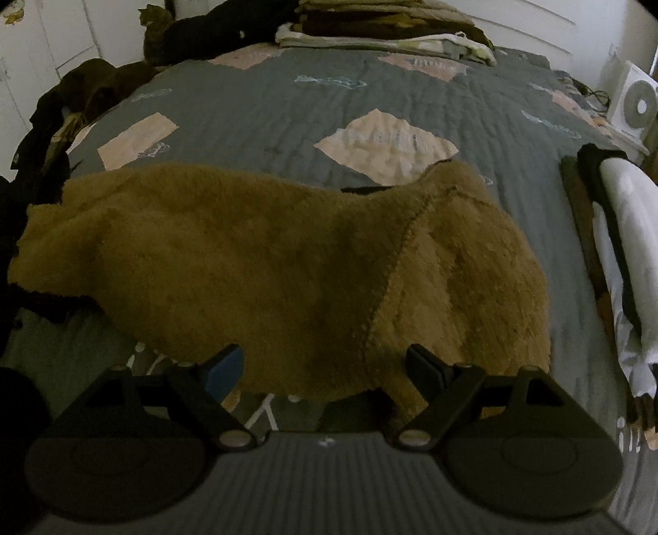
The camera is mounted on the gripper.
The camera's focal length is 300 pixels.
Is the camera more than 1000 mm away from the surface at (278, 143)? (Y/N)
N
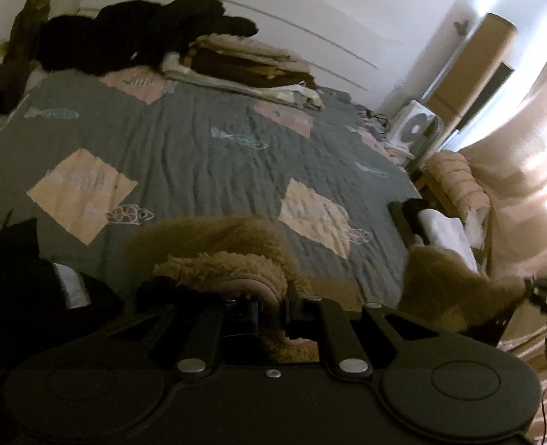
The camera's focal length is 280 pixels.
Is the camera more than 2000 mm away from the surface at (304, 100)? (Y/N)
N
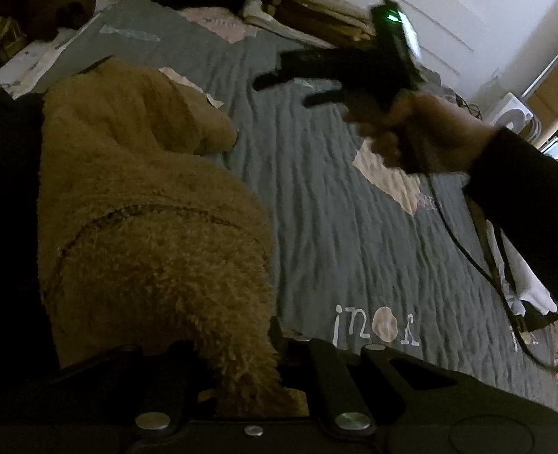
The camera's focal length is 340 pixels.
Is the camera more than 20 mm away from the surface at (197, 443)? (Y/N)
Y
